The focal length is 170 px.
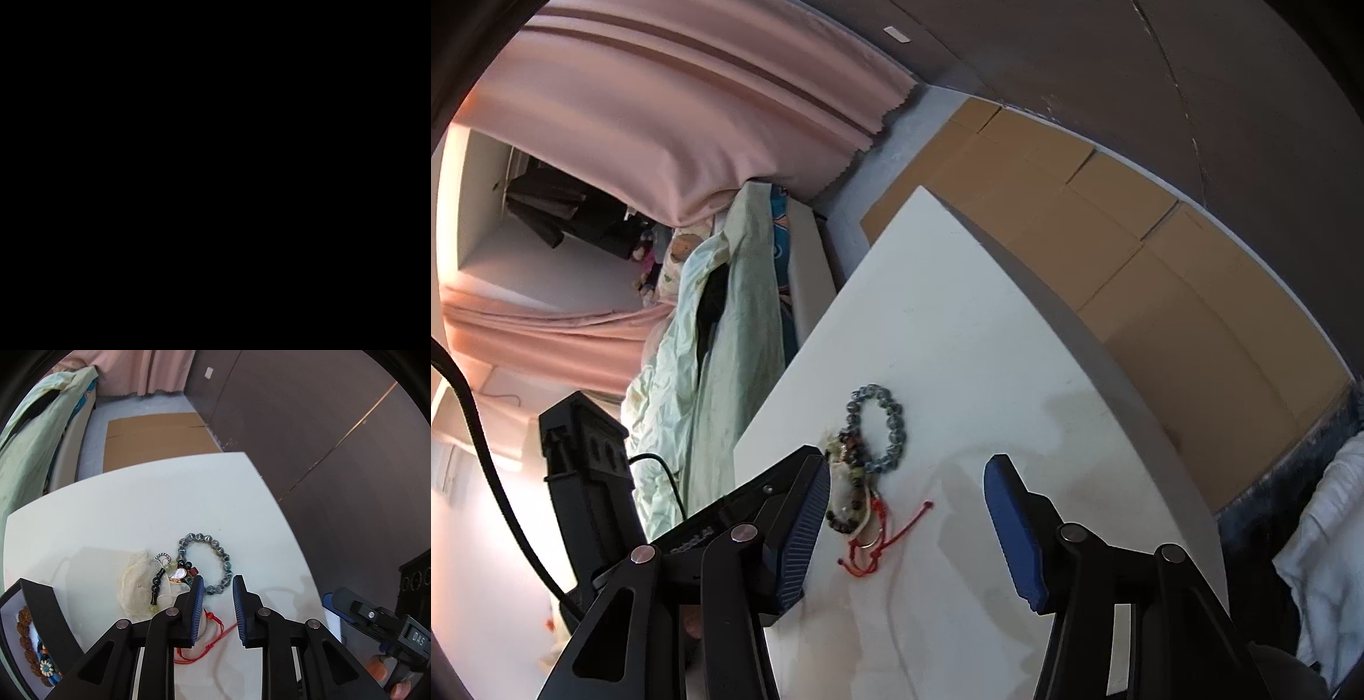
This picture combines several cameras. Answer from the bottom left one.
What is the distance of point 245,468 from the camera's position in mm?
247

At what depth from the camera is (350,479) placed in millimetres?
355

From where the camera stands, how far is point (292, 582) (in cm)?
19.6

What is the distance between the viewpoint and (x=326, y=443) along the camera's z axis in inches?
15.07

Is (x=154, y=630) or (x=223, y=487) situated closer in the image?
(x=154, y=630)

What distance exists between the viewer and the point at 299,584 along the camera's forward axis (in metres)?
0.197

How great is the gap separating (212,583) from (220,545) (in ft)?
0.142

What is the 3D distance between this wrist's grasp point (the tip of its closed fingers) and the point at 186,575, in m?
0.037

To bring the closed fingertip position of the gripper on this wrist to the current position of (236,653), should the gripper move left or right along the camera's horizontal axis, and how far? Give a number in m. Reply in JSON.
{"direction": "right", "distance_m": 0.021}

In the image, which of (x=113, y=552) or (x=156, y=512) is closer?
(x=113, y=552)

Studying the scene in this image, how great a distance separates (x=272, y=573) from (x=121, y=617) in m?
0.178

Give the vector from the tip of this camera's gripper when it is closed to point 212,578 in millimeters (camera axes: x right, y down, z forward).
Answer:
(-4, 9, 41)

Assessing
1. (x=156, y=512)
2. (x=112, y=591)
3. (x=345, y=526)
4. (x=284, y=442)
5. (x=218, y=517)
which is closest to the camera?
(x=112, y=591)

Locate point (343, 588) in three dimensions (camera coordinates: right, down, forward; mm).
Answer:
(100, 40, 98)

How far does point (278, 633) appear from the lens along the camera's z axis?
60mm

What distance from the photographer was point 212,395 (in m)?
0.785

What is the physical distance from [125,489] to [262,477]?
2.131 feet

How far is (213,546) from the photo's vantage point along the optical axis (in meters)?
0.182

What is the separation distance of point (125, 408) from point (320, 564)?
5.226ft

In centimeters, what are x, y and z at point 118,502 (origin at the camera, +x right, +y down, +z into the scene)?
(-11.5, -4.1, 16.9)

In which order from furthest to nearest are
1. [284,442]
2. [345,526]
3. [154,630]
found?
[284,442], [345,526], [154,630]

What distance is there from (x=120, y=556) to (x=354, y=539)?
0.586 metres

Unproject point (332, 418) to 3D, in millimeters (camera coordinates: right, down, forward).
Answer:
(360, -371, 320)

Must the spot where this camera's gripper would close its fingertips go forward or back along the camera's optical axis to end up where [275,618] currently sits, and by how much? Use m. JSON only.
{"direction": "back", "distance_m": 0.060}

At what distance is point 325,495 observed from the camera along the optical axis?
45.8 centimetres

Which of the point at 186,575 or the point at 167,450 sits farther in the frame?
the point at 167,450

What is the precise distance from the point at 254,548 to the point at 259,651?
0.125 meters
